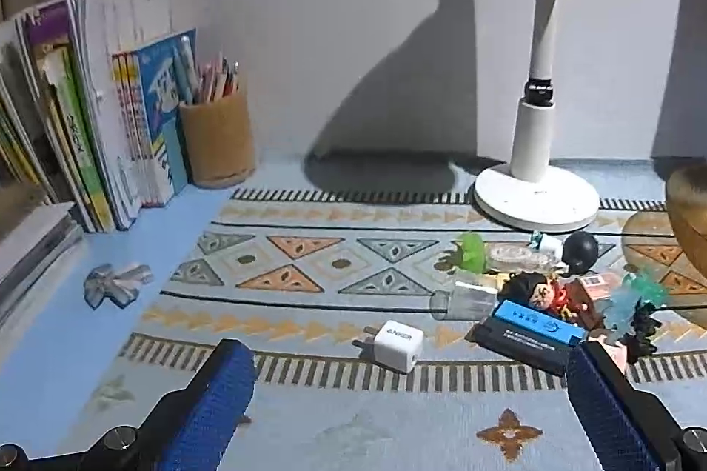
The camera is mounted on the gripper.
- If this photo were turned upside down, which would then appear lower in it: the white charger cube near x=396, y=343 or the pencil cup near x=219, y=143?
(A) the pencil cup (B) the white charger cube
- (A) the pencil cup
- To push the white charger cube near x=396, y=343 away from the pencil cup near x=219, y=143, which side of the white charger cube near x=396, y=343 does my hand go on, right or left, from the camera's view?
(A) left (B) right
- (A) left
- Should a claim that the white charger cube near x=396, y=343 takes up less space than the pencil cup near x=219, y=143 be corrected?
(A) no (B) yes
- (A) no
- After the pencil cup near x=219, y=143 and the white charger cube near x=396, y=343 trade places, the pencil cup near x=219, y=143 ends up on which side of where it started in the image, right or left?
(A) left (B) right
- (B) right
